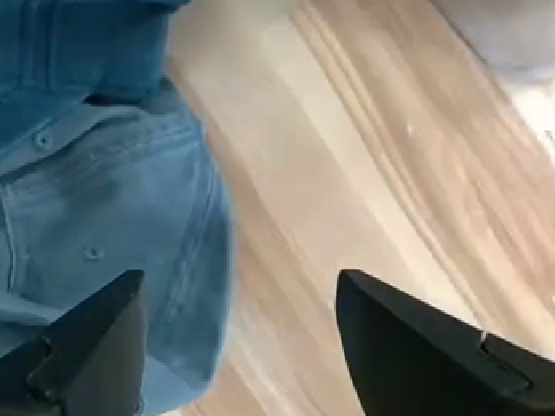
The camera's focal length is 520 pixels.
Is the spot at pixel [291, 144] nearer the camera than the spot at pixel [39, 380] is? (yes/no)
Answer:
no
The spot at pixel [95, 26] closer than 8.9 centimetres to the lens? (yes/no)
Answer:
no
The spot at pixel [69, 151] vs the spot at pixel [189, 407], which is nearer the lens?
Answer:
the spot at pixel [69, 151]
